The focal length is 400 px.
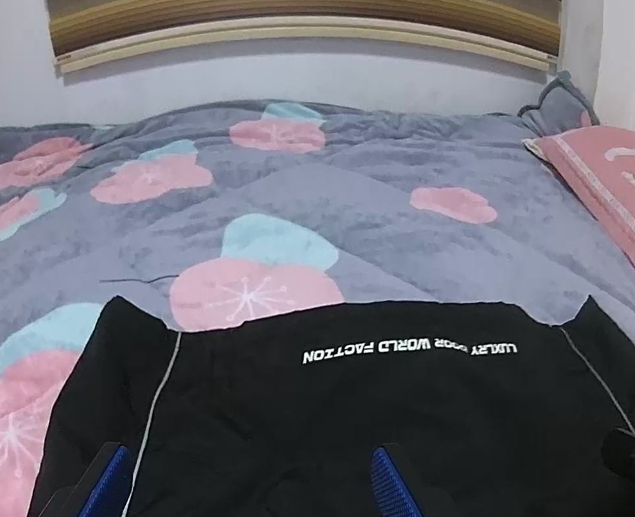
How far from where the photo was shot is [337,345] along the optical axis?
0.296 m

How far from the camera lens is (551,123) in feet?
3.019

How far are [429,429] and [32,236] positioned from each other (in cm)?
67.7

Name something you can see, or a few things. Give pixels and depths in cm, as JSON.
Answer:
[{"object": "black garment", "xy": [295, 448], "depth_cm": 23.7}, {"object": "grey quilt", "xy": [329, 206], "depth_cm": 65.0}]

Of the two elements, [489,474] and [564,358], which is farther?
[564,358]

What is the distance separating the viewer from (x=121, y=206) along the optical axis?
2.073 feet

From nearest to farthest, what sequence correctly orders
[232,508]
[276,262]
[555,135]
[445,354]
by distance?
1. [232,508]
2. [445,354]
3. [276,262]
4. [555,135]

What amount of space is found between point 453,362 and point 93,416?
268 mm

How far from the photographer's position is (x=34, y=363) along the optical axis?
1.132ft

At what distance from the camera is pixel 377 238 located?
58.6cm

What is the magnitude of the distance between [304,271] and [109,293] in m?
0.250

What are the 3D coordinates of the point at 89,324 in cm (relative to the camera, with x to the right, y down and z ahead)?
(-25.6, 6.7, 39.9)

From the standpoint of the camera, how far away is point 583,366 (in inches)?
12.21

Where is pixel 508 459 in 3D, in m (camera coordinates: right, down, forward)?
(0.138, 0.129, 0.233)

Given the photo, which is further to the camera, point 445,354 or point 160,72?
point 160,72

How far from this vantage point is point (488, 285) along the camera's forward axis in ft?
1.682

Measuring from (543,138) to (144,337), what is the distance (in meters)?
0.973

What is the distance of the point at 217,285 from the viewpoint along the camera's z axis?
19.22 inches
